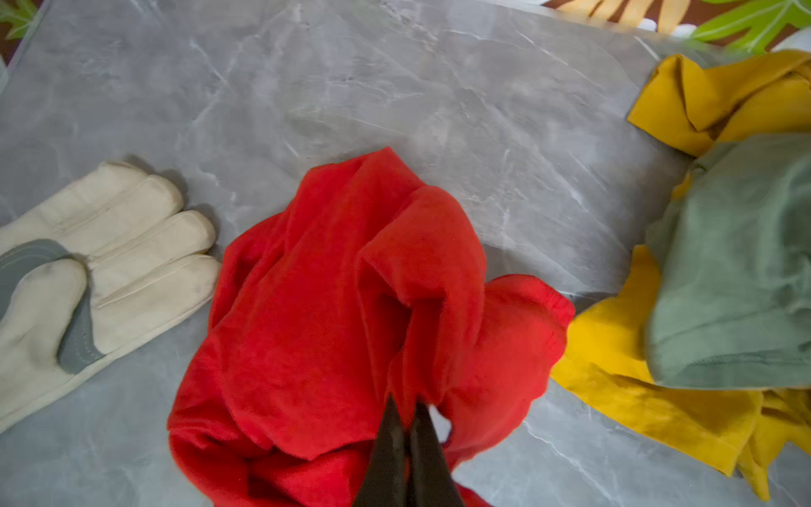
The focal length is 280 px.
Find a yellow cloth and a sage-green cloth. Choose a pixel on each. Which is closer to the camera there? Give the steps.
Yellow cloth: pixel (697, 108), depth ~ 30.9 cm
Sage-green cloth: pixel (727, 335), depth ~ 19.0 cm
Depths: 19.0 < 30.9
Closer: sage-green cloth
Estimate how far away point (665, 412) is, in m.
0.223
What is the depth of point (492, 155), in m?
0.285
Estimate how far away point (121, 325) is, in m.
0.210
